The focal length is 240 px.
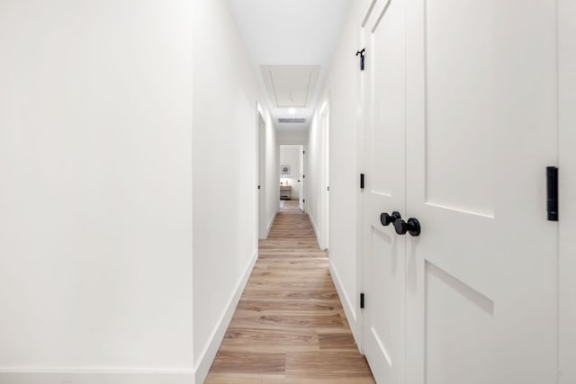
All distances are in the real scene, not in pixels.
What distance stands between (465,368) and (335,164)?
191 centimetres

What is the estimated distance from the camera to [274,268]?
2.84 m

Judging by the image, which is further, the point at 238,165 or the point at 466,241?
the point at 238,165

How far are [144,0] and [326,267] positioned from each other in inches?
108

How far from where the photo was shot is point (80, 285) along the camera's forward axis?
3.89 feet

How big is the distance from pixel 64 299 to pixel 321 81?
3221mm

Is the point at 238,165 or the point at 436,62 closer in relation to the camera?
the point at 436,62

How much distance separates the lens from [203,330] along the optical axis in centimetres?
130

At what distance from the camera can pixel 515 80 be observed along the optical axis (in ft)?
1.58

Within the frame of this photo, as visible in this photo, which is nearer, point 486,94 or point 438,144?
point 486,94

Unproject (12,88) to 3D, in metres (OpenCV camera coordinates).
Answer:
(-1.32, -0.50, 1.17)

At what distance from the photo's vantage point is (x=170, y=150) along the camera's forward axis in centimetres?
116

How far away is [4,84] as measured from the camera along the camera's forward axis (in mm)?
1171

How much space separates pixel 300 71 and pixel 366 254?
242cm

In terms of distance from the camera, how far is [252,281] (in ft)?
8.07

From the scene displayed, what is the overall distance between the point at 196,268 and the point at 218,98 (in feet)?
3.41

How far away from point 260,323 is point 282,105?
3566 millimetres

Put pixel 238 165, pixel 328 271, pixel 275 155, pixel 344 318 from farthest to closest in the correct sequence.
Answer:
pixel 275 155, pixel 328 271, pixel 238 165, pixel 344 318

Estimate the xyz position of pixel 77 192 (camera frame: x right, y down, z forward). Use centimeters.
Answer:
(-101, 0, 118)

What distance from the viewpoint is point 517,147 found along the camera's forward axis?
1.58ft

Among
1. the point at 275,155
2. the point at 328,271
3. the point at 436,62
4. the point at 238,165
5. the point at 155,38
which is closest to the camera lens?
the point at 436,62

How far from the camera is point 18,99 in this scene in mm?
1173

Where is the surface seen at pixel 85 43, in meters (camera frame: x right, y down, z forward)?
(-0.96, -0.70, 1.16)
